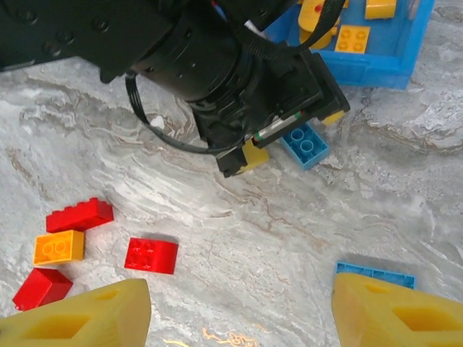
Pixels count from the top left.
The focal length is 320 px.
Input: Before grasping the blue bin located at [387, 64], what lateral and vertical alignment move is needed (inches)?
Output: 5.5 to the right; 1.3 up
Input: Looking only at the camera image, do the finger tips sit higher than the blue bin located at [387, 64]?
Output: no
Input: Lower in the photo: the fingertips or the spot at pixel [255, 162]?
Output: the fingertips
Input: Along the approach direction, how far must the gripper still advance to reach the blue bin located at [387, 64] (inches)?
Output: 9.5
